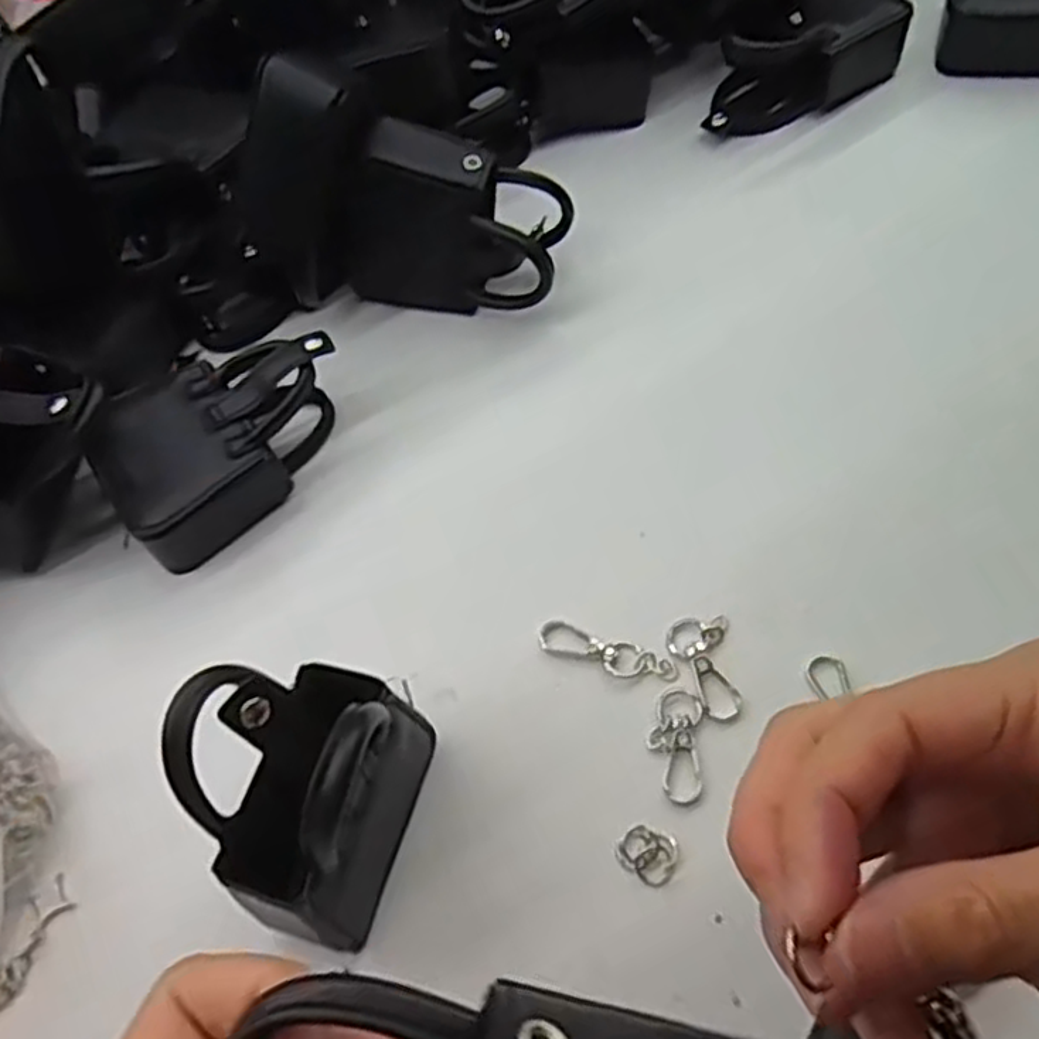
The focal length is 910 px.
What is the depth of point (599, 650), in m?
0.333
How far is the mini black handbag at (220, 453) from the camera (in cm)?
38.7
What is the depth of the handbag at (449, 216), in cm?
41.3
